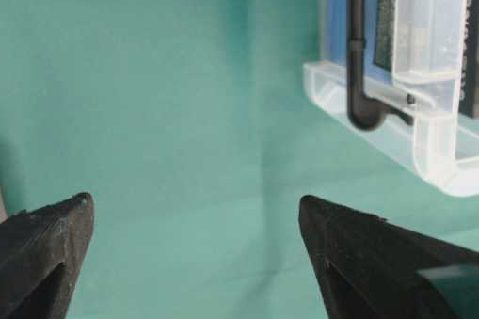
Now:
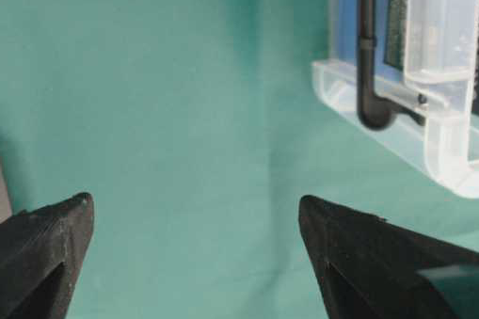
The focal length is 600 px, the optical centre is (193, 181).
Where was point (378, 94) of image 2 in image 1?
[368, 95]
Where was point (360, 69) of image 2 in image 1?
[350, 70]
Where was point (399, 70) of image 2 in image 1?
[388, 70]
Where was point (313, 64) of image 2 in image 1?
[305, 66]
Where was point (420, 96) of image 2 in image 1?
[408, 96]
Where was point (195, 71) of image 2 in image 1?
[187, 73]
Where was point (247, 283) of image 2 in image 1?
[240, 284]
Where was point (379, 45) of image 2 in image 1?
[369, 47]
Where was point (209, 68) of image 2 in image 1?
[201, 70]
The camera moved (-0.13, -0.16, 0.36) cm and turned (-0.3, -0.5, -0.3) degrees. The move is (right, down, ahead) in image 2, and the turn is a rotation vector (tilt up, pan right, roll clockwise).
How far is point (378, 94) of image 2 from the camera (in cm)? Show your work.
Same point in image 1: (368, 95)
Lens distortion: small
Corrected for the turn = (368, 95) rotated by (0.3, 0.5, 0.3) degrees = (374, 92)
Disparity in x = 374 − 378 = -4 px, too small to triangulate
Depth by eye ≈ 32.4 cm
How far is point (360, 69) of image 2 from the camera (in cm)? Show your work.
Same point in image 1: (350, 70)
Lens distortion: small
Corrected for the turn = (350, 70) rotated by (0.3, 0.5, 0.3) degrees = (356, 67)
Disparity in x = 356 − 360 = -4 px, too small to triangulate
Depth by eye ≈ 32.2 cm
